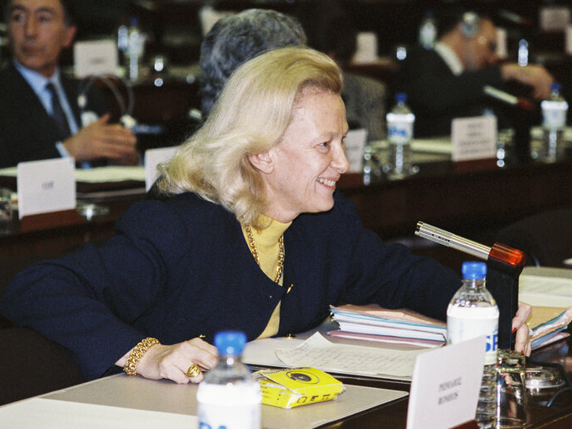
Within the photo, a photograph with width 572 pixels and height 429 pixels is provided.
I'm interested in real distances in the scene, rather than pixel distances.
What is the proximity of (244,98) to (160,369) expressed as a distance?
67cm

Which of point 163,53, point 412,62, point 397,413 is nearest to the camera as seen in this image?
point 397,413

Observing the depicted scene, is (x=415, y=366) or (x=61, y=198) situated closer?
(x=415, y=366)

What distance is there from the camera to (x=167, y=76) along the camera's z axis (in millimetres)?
9427

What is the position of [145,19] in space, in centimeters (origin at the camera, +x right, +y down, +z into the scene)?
(-92, -127, 1112)

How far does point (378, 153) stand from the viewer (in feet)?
22.4

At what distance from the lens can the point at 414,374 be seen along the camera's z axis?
6.58 feet

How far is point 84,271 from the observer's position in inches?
114

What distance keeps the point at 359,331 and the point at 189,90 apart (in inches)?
240

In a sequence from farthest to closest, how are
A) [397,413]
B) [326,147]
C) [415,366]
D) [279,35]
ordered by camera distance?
[279,35]
[326,147]
[397,413]
[415,366]

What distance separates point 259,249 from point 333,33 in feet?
13.5

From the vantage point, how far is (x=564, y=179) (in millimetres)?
7072

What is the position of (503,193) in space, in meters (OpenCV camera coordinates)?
(0.85, -0.08, 6.67)

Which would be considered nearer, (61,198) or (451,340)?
(451,340)

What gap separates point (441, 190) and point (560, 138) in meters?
1.46

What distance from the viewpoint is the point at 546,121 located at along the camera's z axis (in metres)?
7.59

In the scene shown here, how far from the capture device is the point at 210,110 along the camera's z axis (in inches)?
131

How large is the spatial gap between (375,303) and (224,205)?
1.85 ft

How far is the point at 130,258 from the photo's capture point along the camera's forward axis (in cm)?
296

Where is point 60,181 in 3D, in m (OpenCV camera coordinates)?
(-0.63, -0.09, 4.80)

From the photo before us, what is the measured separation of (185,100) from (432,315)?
5.98 meters

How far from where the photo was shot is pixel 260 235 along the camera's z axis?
10.7ft

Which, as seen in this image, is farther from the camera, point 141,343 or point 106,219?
point 106,219
